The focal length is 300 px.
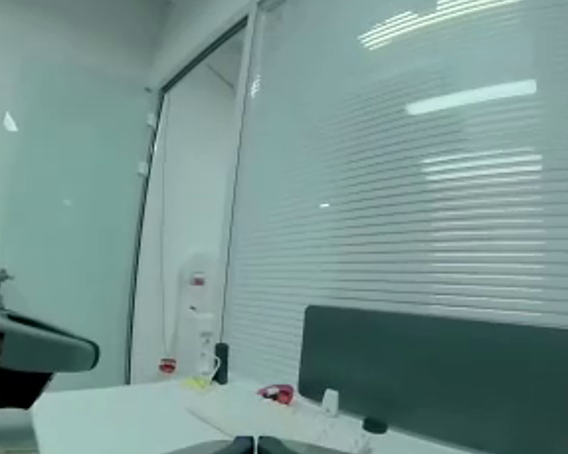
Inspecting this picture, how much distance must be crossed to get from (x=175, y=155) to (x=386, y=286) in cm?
176.9

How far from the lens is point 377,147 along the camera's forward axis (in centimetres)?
76.6

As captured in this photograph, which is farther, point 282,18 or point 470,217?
point 282,18

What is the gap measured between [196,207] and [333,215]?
1530 millimetres

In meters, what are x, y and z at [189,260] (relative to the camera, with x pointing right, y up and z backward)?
(-0.748, -0.252, -2.264)

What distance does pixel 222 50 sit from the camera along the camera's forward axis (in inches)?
62.73

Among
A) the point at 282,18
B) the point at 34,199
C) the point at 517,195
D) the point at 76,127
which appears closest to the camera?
the point at 517,195

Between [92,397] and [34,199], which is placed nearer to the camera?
[92,397]

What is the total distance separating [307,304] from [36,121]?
183.4cm

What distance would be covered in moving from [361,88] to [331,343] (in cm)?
70.6

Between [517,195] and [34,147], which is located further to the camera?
[34,147]

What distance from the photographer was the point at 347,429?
0.445 meters

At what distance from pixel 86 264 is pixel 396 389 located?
168.7 centimetres

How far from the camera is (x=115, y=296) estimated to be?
158.3 centimetres

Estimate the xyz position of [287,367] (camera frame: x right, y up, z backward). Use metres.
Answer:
(0.016, -0.388, -0.766)

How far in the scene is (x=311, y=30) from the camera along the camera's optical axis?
3.474ft

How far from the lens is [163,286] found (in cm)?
205.3

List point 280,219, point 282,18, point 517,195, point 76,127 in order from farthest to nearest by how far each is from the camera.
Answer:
point 76,127, point 282,18, point 280,219, point 517,195

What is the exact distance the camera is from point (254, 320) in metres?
0.895

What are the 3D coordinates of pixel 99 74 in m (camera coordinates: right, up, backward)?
(-1.167, 1.057, -1.713)

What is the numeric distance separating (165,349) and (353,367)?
1.815 meters

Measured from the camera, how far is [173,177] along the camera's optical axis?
2.051 m

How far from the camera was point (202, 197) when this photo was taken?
2094mm
